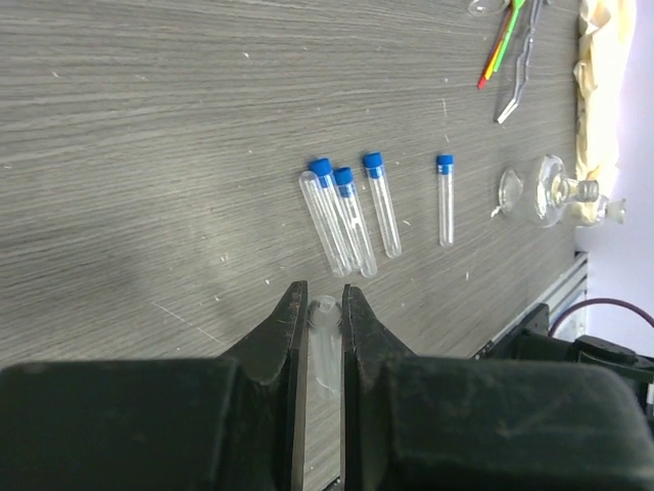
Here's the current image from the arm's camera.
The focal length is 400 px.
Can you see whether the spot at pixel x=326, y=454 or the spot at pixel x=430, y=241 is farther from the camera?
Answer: The spot at pixel x=430, y=241
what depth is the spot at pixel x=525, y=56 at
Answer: Roughly 0.452 m
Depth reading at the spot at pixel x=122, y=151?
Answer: Roughly 0.184 m
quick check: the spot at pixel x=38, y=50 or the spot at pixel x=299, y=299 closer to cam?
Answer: The spot at pixel x=299, y=299
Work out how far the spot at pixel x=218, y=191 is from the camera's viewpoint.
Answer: Roughly 0.219 m
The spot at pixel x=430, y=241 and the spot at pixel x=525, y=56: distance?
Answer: Roughly 0.264 m
